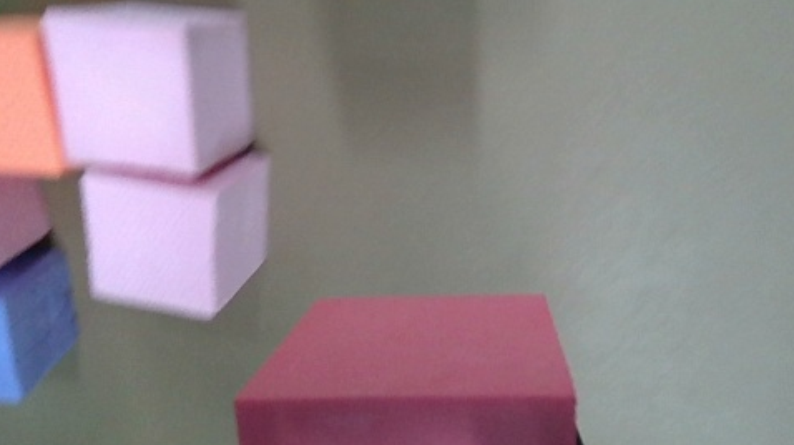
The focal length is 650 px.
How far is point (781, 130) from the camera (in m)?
0.298
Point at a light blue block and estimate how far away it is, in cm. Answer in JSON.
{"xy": [4, 327], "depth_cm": 31.5}
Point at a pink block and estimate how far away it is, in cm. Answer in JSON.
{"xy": [406, 425], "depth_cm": 11.0}
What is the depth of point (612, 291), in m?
0.336
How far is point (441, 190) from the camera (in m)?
0.326
